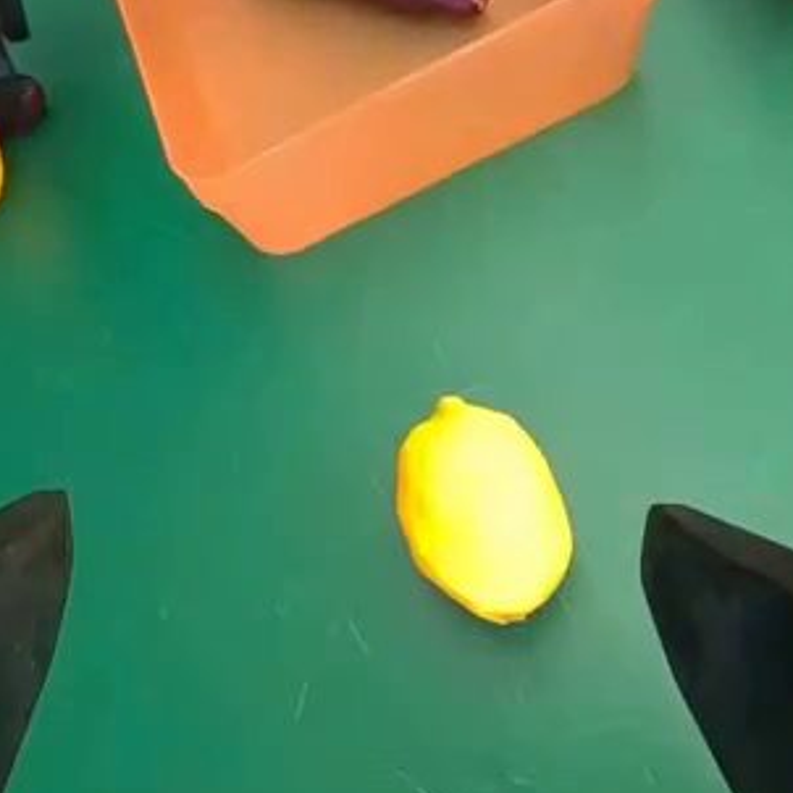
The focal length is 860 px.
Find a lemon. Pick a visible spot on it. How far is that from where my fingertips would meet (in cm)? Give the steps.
Where the fingertips would meet: pixel (370, 528), depth ≈ 10.9 cm
Lemon: pixel (479, 500), depth ≈ 24.6 cm
Forward = object depth − fingertip depth = 24.6 − 10.9 = 13.7 cm
Right of the fingertips ≈ 4.5 cm
Down from the fingertips ≈ 1.5 cm
Straight-line distance = √(forward² + right² + down²) = √(13.7² + 4.5² + 1.5²) = 14.5 cm
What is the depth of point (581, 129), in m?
0.33
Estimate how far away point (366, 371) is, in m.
0.32
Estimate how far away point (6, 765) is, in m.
0.09
